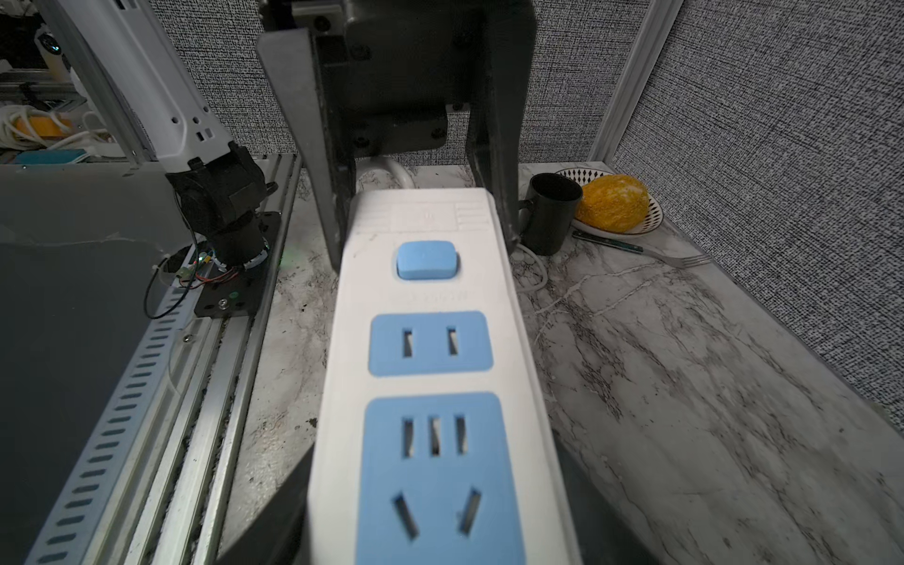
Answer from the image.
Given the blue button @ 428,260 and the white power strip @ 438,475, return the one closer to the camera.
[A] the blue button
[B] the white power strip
[B] the white power strip
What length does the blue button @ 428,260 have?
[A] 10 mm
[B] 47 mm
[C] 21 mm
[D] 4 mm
[C] 21 mm
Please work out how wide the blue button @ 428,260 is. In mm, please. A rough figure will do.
15 mm
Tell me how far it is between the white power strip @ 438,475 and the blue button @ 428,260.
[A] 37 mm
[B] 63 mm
[B] 63 mm
